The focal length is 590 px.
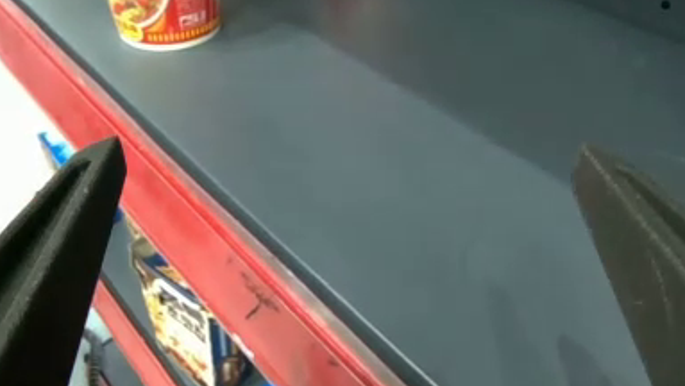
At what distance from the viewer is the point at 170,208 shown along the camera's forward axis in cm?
29.9

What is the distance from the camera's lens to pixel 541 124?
0.32 metres

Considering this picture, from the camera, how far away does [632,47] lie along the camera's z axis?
14.70 inches

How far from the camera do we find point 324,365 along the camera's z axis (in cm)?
23.5

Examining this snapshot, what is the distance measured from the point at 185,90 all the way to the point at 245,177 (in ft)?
0.29

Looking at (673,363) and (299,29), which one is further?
(299,29)

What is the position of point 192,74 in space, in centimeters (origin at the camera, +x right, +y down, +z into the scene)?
(-9.3, -7.3, 35.3)

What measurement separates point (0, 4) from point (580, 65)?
1.359 ft

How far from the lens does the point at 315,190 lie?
0.28 meters

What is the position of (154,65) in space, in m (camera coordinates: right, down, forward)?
(-0.119, -0.081, 0.360)

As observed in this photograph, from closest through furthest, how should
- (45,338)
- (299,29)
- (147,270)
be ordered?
1. (45,338)
2. (299,29)
3. (147,270)

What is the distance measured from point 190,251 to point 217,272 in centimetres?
2.3

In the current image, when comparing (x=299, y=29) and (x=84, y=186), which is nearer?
(x=84, y=186)

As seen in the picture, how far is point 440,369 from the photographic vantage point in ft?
0.71

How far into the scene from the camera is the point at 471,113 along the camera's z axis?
1.067 ft

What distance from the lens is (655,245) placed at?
0.321ft

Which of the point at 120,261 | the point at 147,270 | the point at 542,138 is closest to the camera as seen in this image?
the point at 542,138

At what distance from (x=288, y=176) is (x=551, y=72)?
0.18 metres

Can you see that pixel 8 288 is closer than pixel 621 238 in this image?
Yes

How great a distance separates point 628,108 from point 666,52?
7.2 centimetres

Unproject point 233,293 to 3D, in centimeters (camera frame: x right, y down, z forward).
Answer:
(-5.1, 4.7, 27.1)

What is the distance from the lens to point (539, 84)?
0.34 metres

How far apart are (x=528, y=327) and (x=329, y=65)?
0.20 m
